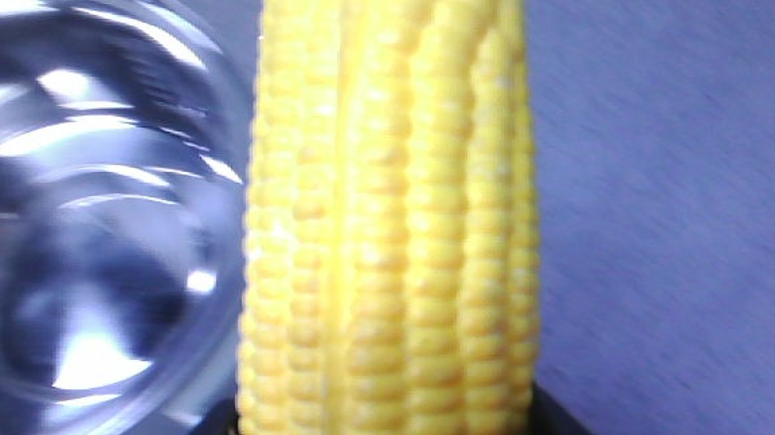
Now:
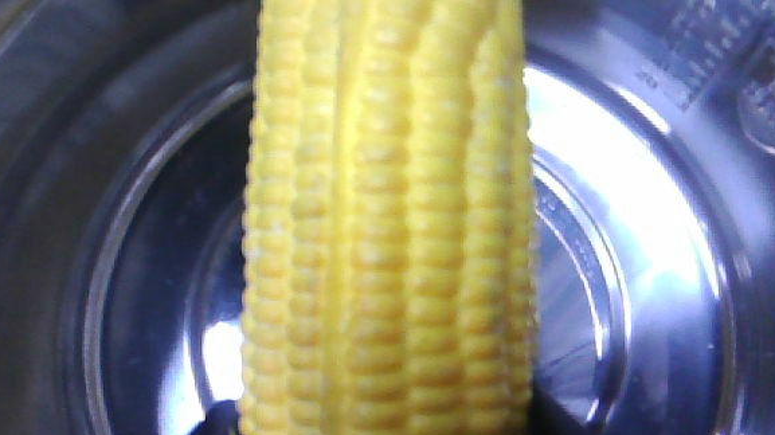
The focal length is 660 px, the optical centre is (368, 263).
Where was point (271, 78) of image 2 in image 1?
moved
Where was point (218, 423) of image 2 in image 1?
on the gripper
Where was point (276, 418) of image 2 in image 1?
moved
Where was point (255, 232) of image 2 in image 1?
moved
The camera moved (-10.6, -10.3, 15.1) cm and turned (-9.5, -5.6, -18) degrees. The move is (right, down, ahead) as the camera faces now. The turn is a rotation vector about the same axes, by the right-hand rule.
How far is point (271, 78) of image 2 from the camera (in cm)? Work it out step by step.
Match in image 1: it moved, so can't triangulate
Estimated depth ≈ 9.3 cm
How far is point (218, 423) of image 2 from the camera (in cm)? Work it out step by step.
Match in image 1: it moves with the camera, so can't triangulate
Estimated depth ≈ 9.6 cm
